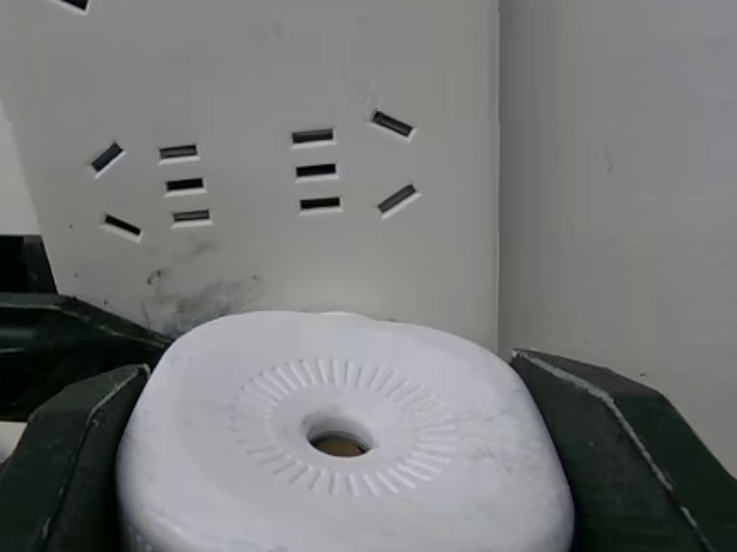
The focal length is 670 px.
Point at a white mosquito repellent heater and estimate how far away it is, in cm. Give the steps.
Position in the image: (344, 482)
Endpoints: (122, 516), (573, 516)
Size in pixels = 573 - 122 = 451 px
Physical size: about 5.1 cm
Depth = focal length * physical size / size in pixels = 670 * 5.1 / 451 = 7.6 cm
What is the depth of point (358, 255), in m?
0.114
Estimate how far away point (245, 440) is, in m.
0.083
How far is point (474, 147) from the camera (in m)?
0.104
